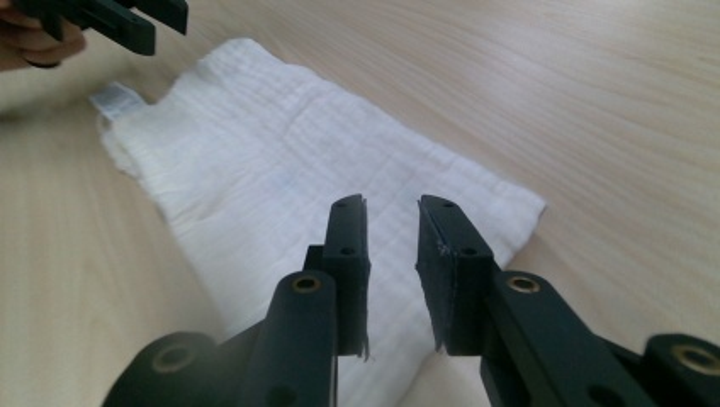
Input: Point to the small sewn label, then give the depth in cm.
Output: (119, 100), 32.1 centimeters
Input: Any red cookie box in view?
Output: no
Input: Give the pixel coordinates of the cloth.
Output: (272, 170)
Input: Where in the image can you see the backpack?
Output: backpack not visible
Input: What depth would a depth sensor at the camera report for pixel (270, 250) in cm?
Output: 19.0 centimeters
